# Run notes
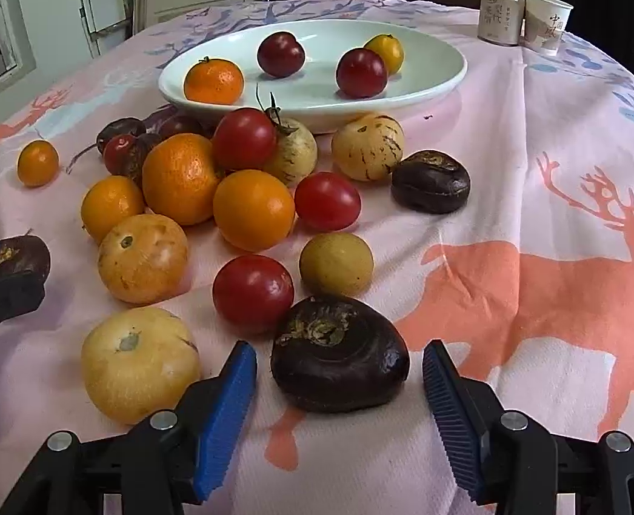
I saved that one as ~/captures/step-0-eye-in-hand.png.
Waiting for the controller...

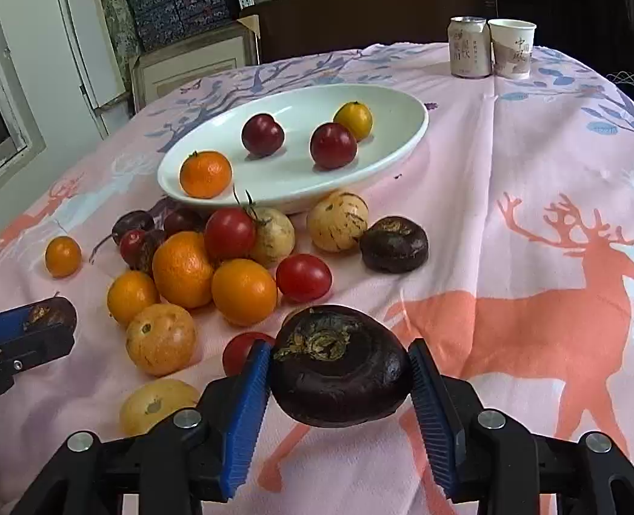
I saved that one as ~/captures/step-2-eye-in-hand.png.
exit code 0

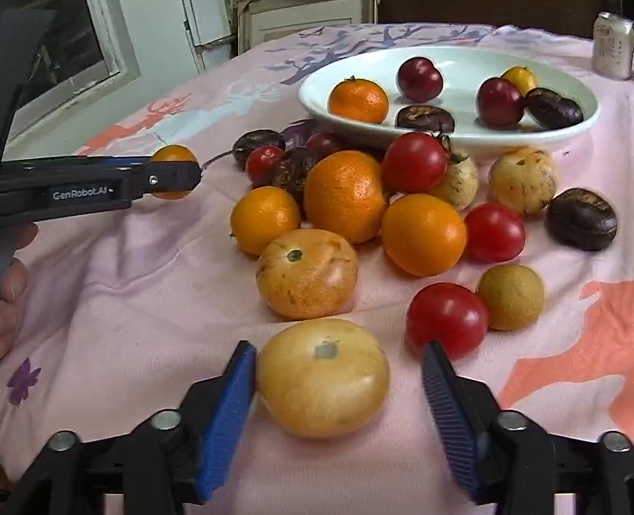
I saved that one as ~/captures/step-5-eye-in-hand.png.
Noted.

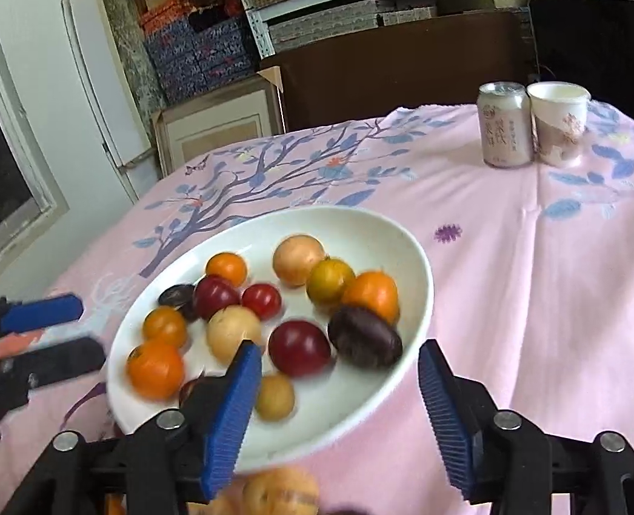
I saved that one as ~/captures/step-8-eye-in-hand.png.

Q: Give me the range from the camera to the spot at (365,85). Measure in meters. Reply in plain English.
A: The spot at (365,85) appears at a camera distance of 1.130m.
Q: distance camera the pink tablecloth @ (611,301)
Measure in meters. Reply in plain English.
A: The depth of the pink tablecloth @ (611,301) is 0.187m.
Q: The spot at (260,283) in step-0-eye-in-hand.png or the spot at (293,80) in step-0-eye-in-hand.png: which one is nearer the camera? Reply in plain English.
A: In the depth comparison of the spot at (260,283) in step-0-eye-in-hand.png and the spot at (293,80) in step-0-eye-in-hand.png, the closer one is the spot at (260,283) in step-0-eye-in-hand.png.
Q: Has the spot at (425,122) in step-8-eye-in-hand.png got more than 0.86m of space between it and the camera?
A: no
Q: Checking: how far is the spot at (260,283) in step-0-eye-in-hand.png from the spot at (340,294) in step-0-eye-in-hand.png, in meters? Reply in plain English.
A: The estimated distance from the spot at (340,294) in step-0-eye-in-hand.png to the spot at (260,283) in step-0-eye-in-hand.png is 0.029m.
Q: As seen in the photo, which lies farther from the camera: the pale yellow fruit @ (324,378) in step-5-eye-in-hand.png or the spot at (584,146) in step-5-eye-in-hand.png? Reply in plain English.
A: Given the pale yellow fruit @ (324,378) in step-5-eye-in-hand.png and the spot at (584,146) in step-5-eye-in-hand.png, the farther one from the lens is the spot at (584,146) in step-5-eye-in-hand.png.
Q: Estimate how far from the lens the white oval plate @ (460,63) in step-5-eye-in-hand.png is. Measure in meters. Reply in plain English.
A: The distance between the camera and the white oval plate @ (460,63) in step-5-eye-in-hand.png comes out to 0.348m.
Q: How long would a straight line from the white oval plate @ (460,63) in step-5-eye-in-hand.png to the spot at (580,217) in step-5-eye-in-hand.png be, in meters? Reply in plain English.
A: The actual distance between the white oval plate @ (460,63) in step-5-eye-in-hand.png and the spot at (580,217) in step-5-eye-in-hand.png is close to 0.277m.
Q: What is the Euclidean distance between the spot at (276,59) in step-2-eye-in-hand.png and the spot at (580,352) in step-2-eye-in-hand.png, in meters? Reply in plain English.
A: The segment joining the spot at (276,59) in step-2-eye-in-hand.png and the spot at (580,352) in step-2-eye-in-hand.png has a length of 1.406m.
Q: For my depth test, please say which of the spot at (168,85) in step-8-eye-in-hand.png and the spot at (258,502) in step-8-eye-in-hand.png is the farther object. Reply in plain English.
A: Of the spot at (168,85) in step-8-eye-in-hand.png and the spot at (258,502) in step-8-eye-in-hand.png, the more distant from the viewpoint is the spot at (168,85) in step-8-eye-in-hand.png.
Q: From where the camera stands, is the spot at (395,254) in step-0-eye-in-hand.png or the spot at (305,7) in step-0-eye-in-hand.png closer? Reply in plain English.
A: Of the spot at (305,7) in step-0-eye-in-hand.png and the spot at (395,254) in step-0-eye-in-hand.png, the one nearer the lens is the spot at (395,254) in step-0-eye-in-hand.png.
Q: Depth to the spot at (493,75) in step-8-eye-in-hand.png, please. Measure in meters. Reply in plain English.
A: The depth of the spot at (493,75) in step-8-eye-in-hand.png is 0.949m.
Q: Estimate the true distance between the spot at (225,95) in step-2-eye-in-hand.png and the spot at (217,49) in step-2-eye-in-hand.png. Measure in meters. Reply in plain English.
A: Measured point to point, the spot at (225,95) in step-2-eye-in-hand.png and the spot at (217,49) in step-2-eye-in-hand.png are 0.870m apart.
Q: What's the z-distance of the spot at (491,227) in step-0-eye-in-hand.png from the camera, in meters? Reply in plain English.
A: Measured from the camera, the spot at (491,227) in step-0-eye-in-hand.png is 0.169m away.
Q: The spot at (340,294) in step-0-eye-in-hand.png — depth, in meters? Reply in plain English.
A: Measured from the camera, the spot at (340,294) in step-0-eye-in-hand.png is 0.136m away.
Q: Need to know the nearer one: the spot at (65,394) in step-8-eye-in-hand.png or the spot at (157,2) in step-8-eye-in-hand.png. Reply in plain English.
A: Between the spot at (65,394) in step-8-eye-in-hand.png and the spot at (157,2) in step-8-eye-in-hand.png, the one more in the foreground is the spot at (65,394) in step-8-eye-in-hand.png.
